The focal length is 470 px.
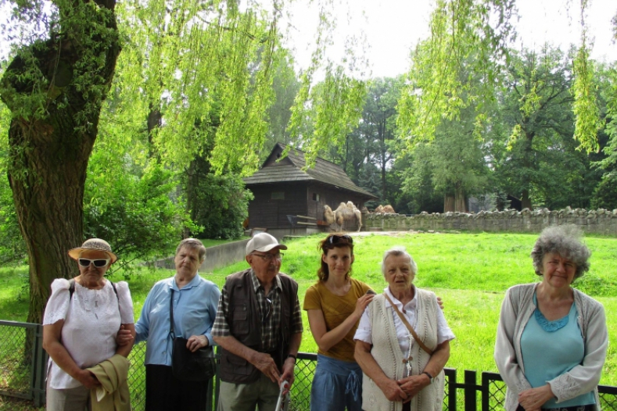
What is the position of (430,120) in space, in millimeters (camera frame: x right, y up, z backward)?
(1262, 877, -4846)

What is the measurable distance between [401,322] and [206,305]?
1531mm

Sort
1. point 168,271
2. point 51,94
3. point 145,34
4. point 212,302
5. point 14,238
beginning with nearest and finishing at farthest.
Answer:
point 212,302, point 51,94, point 145,34, point 14,238, point 168,271

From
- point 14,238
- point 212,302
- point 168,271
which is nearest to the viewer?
point 212,302

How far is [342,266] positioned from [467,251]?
13468 millimetres

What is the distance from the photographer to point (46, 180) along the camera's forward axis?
17.1ft

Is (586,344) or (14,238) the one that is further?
(14,238)

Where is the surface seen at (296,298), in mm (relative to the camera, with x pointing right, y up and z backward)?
(-87, -696, -3491)

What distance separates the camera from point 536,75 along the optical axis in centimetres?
531

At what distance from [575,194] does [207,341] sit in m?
42.6

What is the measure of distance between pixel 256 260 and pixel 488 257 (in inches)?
492

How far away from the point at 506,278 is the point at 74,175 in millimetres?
9918

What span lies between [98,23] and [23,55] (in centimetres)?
91

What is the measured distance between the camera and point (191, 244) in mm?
3679

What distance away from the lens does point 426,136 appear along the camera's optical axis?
195 inches

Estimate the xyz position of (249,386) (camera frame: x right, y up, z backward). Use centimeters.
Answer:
(-40, -123, -317)

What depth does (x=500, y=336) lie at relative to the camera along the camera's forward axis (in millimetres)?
2964

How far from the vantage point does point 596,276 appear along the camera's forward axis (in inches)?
442

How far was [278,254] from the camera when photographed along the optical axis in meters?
3.36

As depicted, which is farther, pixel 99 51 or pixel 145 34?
pixel 145 34

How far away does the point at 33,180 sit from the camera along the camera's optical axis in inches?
204

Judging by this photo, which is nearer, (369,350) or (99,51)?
(369,350)

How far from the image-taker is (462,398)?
4.74 meters
